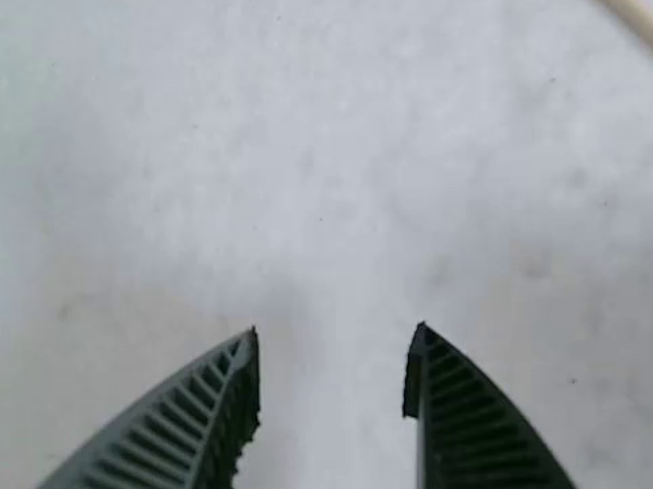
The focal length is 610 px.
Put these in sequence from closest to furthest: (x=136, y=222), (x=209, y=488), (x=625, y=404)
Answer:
(x=209, y=488) → (x=625, y=404) → (x=136, y=222)

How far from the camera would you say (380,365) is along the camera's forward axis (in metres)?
0.17

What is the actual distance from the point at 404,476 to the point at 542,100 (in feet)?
0.38

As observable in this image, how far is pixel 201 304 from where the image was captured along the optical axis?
182mm

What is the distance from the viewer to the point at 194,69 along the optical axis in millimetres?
204

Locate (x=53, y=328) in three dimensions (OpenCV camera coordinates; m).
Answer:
(-0.084, 0.026, 0.186)

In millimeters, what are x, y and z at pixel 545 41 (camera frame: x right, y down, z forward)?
(67, -62, 190)

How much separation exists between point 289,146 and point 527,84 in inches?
2.93

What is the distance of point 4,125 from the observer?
20.8cm

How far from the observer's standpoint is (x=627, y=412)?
0.16 meters

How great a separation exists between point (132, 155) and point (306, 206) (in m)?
0.06

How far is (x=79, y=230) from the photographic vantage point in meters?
0.19

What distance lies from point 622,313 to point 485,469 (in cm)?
9.0

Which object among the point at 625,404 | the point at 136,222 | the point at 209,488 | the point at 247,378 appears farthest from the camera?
the point at 136,222

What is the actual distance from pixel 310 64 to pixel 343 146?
0.03 m

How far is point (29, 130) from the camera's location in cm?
20.6

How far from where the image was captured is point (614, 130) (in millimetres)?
180

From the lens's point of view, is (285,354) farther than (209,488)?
Yes

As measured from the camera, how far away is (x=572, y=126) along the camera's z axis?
182mm

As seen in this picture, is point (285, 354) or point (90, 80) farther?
point (90, 80)

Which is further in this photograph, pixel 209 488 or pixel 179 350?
pixel 179 350

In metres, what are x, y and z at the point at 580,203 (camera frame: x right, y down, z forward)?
(0.071, -0.011, 0.176)

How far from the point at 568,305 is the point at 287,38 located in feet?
0.39
